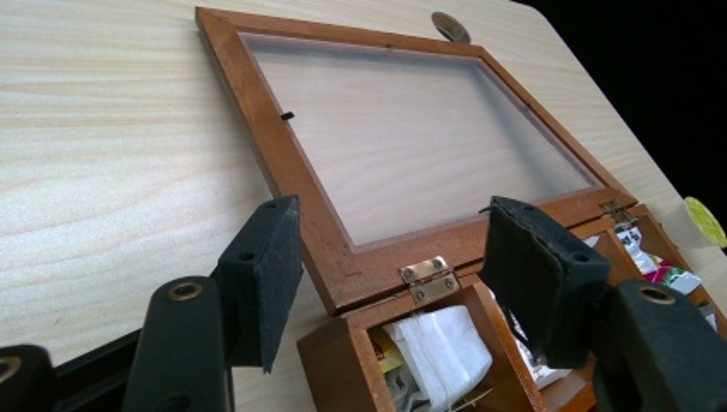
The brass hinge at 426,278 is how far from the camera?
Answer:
0.148 meters
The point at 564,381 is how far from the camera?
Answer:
0.170 meters
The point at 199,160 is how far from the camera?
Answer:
0.183 meters
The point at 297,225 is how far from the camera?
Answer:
0.104 meters
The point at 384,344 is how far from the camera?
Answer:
0.146 meters
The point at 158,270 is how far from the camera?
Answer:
0.151 meters
